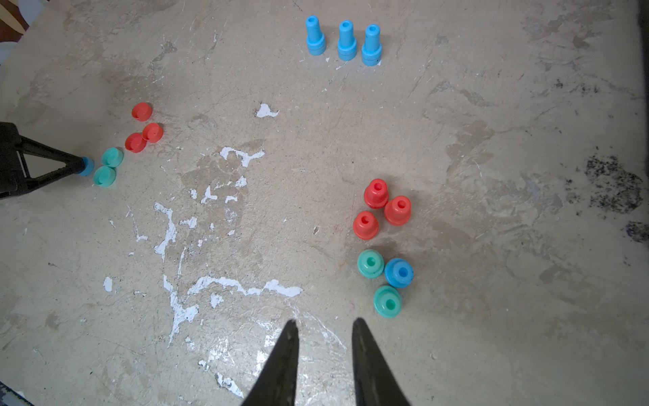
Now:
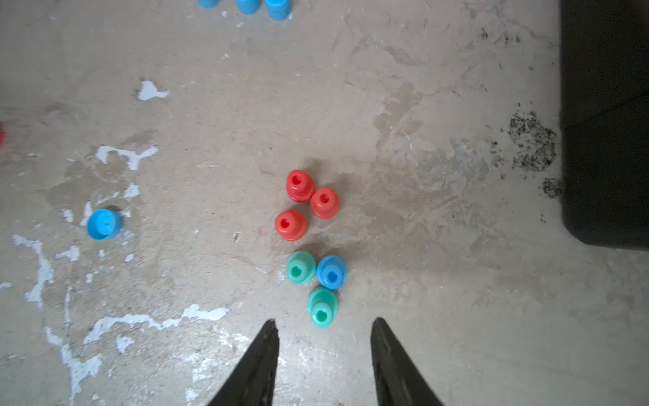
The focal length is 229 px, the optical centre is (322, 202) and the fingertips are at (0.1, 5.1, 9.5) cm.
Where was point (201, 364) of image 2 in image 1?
[273, 332]
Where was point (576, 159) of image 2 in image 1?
out of view
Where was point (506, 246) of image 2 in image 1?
[582, 282]
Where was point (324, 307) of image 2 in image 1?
[395, 298]
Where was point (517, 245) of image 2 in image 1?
[594, 283]
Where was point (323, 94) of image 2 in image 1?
[402, 124]
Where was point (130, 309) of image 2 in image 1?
[225, 273]
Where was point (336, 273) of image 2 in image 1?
[407, 270]
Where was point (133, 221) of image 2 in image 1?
[238, 205]
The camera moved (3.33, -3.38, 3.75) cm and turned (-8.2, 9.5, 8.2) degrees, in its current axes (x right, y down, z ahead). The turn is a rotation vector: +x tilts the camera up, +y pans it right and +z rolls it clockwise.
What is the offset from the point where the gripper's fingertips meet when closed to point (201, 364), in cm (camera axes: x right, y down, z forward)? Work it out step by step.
Same point in image 1: (273, 332)
Lens distortion: small
With the camera's turn undone = (273, 332) rotated by (8.2, -9.5, -8.2) degrees = (253, 304)
Shift in y = 304 - 364 = -60 px
Pixels from centre = 304 - 202 = 102 px
Depth = (focal length × move down - pixels from centre × move ahead) / shift = (229 × (-3.38) - 102 × 3.75) / (-60) = (-774.02 - 382.5) / (-60) = -1156.52 / (-60) = 19.3 cm
Right of the camera ≈ -10.3 cm
Down from the camera ≈ 12.8 cm
From the fingertips = (right, down, depth) - fingertips = (-10.3, 12.8, 19.3) - (0.1, 5.1, 9.5) = (-10.4, 7.7, 9.8) cm
Between the fingers? no
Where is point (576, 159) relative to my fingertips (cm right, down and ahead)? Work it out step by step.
Same point in image 1: out of view, so can't triangulate
Depth by eye ≈ 20.5 cm
Right of the camera ≈ 22.8 cm
Down from the camera ≈ -3.6 cm
From the fingertips = (right, down, depth) - fingertips = (22.8, -3.6, 20.5) - (0.1, 5.1, 9.5) = (22.7, -8.7, 11.0) cm
Between the fingers? no
